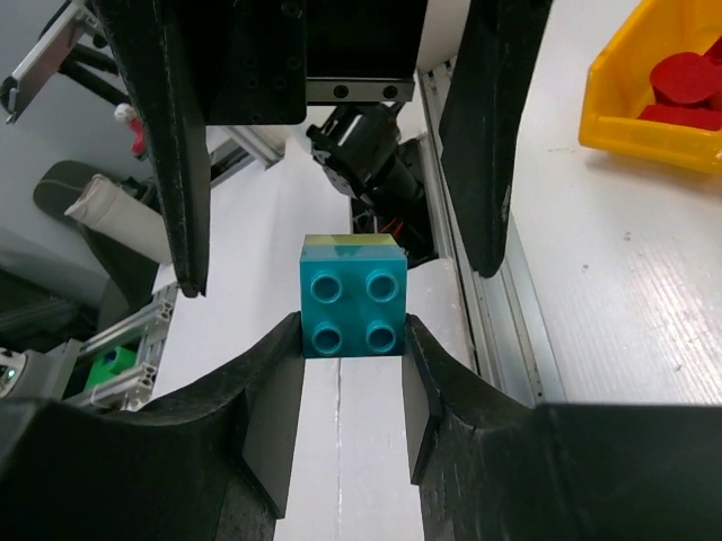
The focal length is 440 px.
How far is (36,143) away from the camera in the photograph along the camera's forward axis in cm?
222.4

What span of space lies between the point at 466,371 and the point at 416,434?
0.017 metres

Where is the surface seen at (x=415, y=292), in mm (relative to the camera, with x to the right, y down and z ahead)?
(46, 26, 455)

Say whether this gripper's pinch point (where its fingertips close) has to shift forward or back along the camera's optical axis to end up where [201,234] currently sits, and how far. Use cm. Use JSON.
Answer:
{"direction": "back", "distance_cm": 2.4}

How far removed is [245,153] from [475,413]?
0.924 metres

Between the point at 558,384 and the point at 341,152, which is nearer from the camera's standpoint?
the point at 558,384

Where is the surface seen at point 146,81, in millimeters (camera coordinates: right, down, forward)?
(-56, -47, 110)

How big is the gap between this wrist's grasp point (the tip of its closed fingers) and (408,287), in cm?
31.7

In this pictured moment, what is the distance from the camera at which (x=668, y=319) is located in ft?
1.032

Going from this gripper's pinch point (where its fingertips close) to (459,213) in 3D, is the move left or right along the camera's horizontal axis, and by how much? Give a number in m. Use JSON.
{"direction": "right", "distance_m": 0.036}

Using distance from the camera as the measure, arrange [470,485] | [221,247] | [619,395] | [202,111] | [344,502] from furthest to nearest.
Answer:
[221,247]
[344,502]
[619,395]
[202,111]
[470,485]

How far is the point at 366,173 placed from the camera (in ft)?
1.445

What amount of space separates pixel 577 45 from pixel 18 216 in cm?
263.6

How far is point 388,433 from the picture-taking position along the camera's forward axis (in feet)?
1.310

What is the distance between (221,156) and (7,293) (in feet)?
6.724

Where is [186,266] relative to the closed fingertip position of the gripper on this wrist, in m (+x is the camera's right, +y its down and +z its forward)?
(-0.044, -0.019, -0.030)

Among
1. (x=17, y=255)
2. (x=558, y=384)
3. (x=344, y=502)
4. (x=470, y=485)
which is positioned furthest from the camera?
(x=17, y=255)

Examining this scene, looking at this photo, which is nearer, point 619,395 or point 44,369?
point 619,395

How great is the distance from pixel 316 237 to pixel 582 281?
0.291 m

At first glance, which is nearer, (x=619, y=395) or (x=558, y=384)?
(x=619, y=395)

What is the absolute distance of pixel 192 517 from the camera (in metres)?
0.063

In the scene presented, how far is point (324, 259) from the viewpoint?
0.421 feet

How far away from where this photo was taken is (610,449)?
0.103ft

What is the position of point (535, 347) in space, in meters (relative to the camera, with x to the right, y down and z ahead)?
(0.135, 0.066, 0.364)

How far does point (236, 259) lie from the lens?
28.26 inches

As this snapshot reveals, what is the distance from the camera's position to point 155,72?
11.0cm

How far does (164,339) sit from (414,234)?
48.0cm
